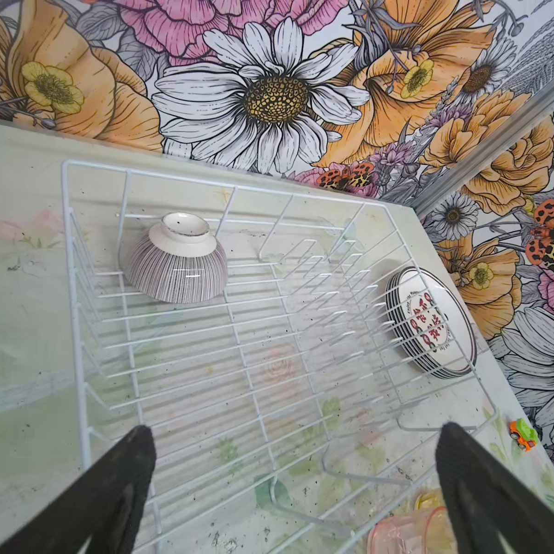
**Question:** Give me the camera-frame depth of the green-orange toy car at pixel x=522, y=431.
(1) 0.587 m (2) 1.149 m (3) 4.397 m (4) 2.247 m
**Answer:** 1

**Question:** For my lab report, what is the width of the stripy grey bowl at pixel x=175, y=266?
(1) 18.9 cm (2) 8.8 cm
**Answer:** 2

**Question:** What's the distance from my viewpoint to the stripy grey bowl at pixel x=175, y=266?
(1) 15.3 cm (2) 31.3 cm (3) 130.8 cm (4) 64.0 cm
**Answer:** 2

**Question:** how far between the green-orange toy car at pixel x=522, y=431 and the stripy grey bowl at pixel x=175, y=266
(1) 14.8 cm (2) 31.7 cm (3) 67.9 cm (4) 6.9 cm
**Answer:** 3

